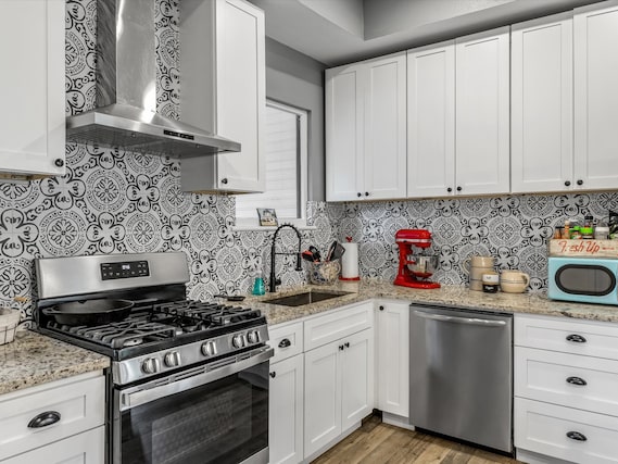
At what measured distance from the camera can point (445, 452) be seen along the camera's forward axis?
2.72 m

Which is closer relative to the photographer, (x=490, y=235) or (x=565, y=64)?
(x=565, y=64)

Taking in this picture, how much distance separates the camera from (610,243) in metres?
2.61

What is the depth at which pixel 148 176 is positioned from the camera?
2396mm

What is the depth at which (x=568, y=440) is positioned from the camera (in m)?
2.45

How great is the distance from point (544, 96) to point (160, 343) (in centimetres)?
252

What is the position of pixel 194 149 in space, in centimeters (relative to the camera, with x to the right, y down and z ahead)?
(-55, -40, 228)

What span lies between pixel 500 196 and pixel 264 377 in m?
2.02

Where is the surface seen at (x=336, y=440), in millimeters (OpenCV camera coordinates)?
(158, 1222, 2783)

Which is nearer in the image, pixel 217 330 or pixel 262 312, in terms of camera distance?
pixel 217 330

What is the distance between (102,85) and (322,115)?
6.28 feet

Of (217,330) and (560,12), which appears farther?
(560,12)

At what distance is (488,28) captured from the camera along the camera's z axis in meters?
3.05

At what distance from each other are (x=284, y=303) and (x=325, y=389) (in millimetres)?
574

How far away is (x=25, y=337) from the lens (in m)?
1.79

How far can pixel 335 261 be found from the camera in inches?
134

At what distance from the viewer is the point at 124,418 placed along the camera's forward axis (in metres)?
1.51

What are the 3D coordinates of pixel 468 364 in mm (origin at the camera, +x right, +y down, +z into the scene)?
(909, 754, 2713)

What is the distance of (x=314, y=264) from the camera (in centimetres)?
338

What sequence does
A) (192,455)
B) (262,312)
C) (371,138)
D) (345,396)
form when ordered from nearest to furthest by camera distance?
(192,455) < (262,312) < (345,396) < (371,138)

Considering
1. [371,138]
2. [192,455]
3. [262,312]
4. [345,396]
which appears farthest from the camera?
[371,138]

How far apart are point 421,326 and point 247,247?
3.85 ft

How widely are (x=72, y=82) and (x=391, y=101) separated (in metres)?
2.09
